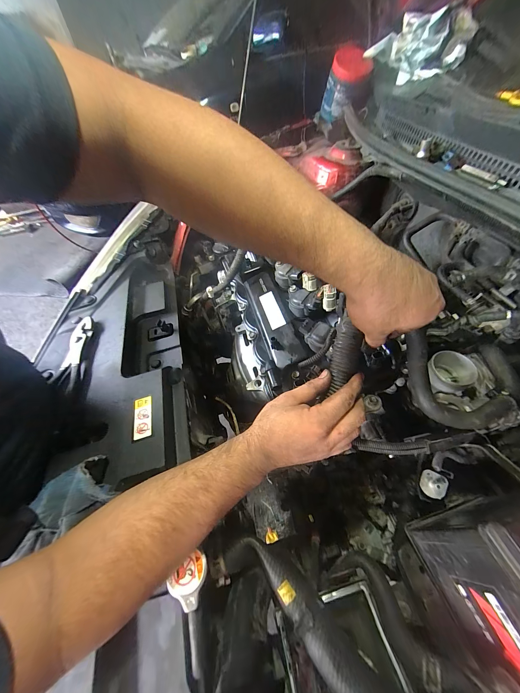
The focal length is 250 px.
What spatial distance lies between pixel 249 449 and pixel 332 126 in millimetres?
853

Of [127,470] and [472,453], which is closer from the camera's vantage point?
[127,470]

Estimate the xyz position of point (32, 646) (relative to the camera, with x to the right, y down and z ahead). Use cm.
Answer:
(-15.6, 20.5, 16.8)

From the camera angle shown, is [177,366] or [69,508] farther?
[177,366]

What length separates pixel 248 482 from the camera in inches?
10.14

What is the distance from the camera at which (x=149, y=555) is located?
21.7 cm

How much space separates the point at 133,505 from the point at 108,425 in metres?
0.175

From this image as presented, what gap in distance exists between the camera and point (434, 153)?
381mm

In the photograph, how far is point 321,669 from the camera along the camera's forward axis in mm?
243

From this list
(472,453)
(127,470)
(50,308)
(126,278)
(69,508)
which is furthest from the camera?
(50,308)

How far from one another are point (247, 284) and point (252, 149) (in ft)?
1.073

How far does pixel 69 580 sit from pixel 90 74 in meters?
0.378

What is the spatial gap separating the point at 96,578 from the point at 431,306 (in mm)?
360

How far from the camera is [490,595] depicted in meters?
0.227

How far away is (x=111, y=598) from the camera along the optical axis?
0.650 feet

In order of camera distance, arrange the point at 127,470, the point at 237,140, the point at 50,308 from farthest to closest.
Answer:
the point at 50,308, the point at 127,470, the point at 237,140

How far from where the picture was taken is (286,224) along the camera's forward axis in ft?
0.596

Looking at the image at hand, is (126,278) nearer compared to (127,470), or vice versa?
(127,470)

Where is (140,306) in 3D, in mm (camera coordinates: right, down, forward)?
(-272, -92, 555)

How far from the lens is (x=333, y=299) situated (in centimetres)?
33.5

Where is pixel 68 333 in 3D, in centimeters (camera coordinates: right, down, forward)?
(-40.5, -2.9, 51.9)

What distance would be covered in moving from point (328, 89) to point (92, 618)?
1.023 metres

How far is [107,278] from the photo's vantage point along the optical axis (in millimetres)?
586
